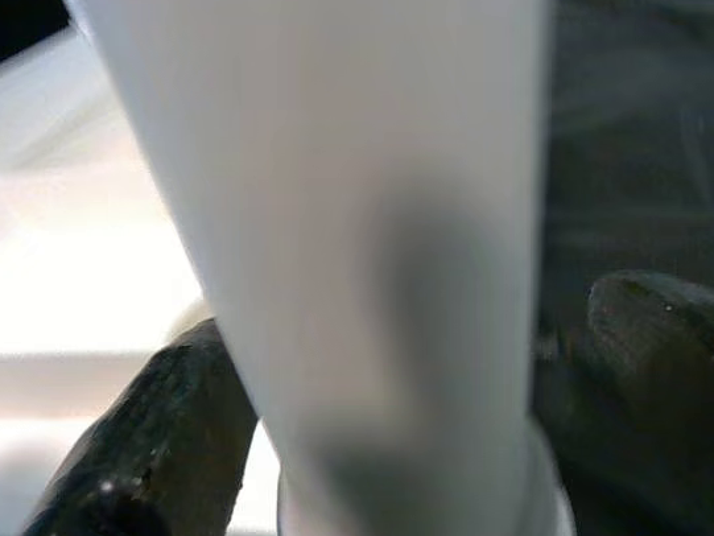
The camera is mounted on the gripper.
| the spot at 188,416 range from camera | 6.9 cm |
| 3D distance between the spot at 619,333 and the spot at 141,413 | 7.3 cm |
| the spot at 349,511 depth value | 7.6 cm |
| the spot at 174,362 distance to camera | 7.4 cm |
| the spot at 159,489 camera depth | 6.2 cm |
| the spot at 159,489 → the spot at 174,362 length | 1.7 cm |
